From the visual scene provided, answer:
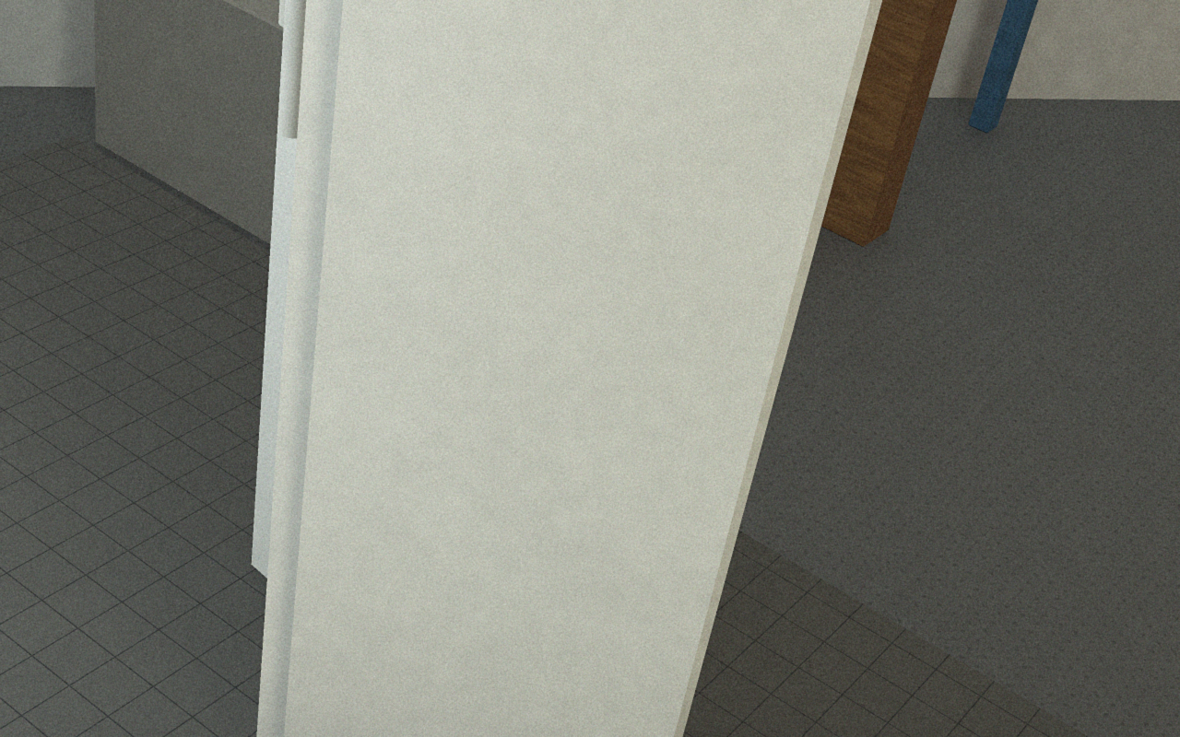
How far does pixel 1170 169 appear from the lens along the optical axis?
343.8 cm

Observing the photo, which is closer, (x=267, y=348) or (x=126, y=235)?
(x=267, y=348)

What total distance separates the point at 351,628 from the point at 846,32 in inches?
12.63

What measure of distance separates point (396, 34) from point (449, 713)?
0.294 metres

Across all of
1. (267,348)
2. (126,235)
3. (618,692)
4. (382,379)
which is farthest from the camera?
(126,235)

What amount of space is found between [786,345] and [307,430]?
188mm

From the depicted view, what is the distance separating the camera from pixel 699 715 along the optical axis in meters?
0.845

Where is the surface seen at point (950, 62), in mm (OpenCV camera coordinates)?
(738, -627, 3502)

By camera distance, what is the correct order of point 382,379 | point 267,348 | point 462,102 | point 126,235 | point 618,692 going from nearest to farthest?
point 462,102
point 382,379
point 618,692
point 267,348
point 126,235

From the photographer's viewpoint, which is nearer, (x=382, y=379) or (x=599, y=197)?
(x=599, y=197)

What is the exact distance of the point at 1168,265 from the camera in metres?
3.096

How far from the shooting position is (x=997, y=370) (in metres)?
2.713

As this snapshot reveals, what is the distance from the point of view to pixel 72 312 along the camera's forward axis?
103.8 cm

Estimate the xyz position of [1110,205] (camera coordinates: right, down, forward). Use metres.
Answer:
(0.990, -0.310, 3.259)

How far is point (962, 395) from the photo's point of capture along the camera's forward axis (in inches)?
103.86

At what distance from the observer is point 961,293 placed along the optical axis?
289.6cm

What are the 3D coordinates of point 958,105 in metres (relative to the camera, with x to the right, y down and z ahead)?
(0.759, -0.542, 3.529)

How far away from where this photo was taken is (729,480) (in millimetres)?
607

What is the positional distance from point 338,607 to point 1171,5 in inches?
129.58

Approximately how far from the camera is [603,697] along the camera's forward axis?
0.677m

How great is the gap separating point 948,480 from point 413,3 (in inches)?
79.38

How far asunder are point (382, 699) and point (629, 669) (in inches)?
4.33
